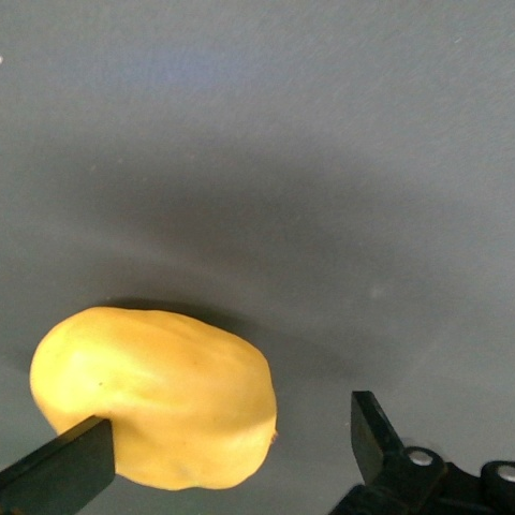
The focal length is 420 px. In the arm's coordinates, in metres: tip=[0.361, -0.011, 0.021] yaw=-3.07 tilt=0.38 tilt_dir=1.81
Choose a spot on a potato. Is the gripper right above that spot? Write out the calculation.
Potato: at (156, 396)
Spot straight below the gripper: (231, 419)
Error right in the picture ≈ -0.023 m
Error up in the picture ≈ 0.030 m
Picture right, in the arm's axes = (cos(yaw), sin(yaw)) = (cos(-3.07), sin(-3.07)) = (-0.997, -0.072)
Picture up, in the arm's axes = (-sin(yaw), cos(yaw)) = (0.072, -0.997)
Move = error right * picture right + error up * picture up = -0.023 * (-0.997, -0.072) + 0.030 * (0.072, -0.997) = (0.025, -0.028) m
Target = tip + move = (0.361, -0.011) + (0.025, -0.028) = (0.386, -0.039) m
Length of the move = sqrt(0.025^2 + (-0.028)^2) = 0.038 m
Lined up (within 0.02 m)? 0.038 >= 0.02, so no
